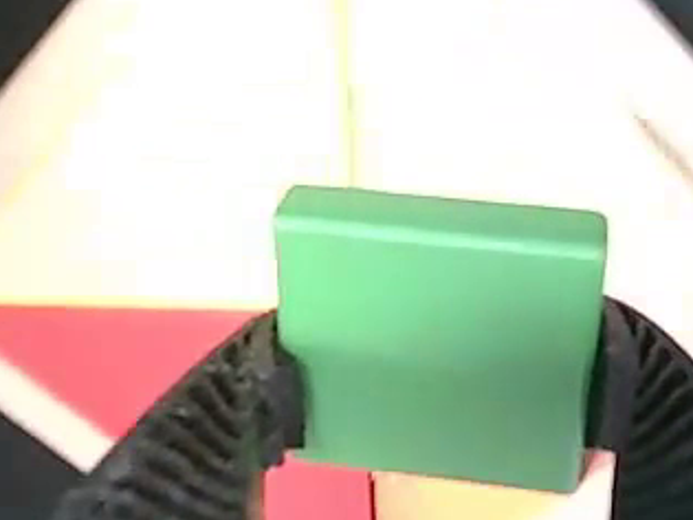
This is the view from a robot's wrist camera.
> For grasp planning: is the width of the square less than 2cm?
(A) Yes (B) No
B
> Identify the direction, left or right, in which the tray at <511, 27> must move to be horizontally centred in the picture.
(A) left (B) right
A
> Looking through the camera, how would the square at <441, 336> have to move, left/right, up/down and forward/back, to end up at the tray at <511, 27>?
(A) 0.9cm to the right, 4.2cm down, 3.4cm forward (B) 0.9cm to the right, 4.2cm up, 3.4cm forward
B
